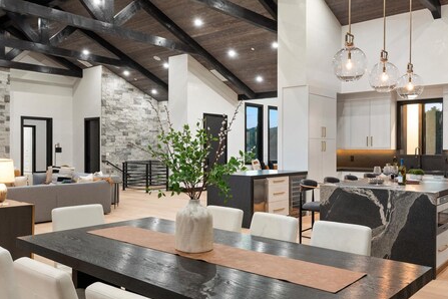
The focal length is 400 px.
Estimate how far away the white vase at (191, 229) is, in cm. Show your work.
Edges: (193, 199), (193, 253)
Actual span ≈ 27.7 cm
Apparent span = 253 - 199 = 54 px
Distance = focal length * actual span / apparent span = 400 * 27.7 / 54 = 205.2 cm
